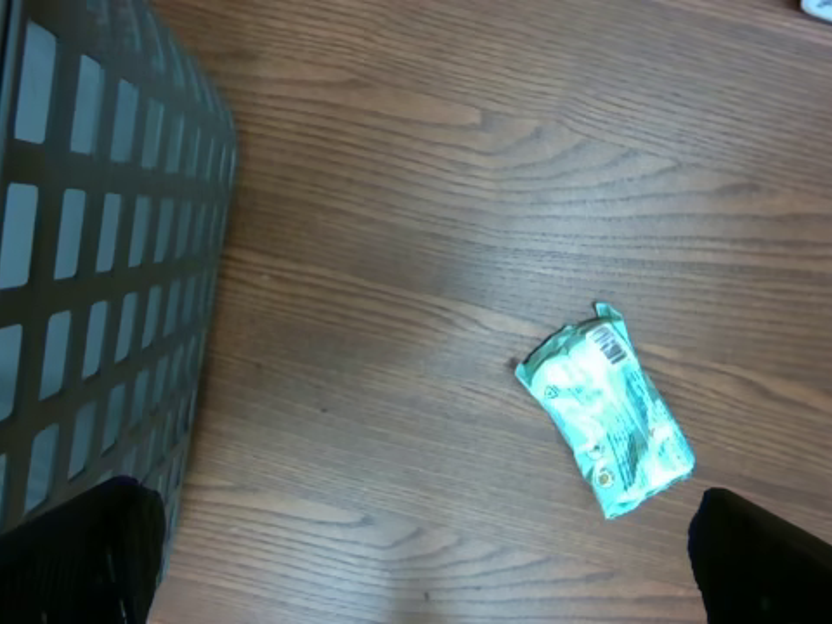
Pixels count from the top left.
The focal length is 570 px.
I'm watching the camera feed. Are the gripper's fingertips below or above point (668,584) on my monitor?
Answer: In the 2D image, the gripper's fingertips are above point (668,584).
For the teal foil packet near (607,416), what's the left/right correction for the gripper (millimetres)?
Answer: My estimate is 118 millimetres right.
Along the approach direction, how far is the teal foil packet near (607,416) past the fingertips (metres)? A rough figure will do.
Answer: Roughly 0.22 metres.
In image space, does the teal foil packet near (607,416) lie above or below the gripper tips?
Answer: In the image, the teal foil packet near (607,416) is above the gripper tips.
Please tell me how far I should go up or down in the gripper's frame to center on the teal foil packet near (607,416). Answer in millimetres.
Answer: You'd move 145 millimetres down.
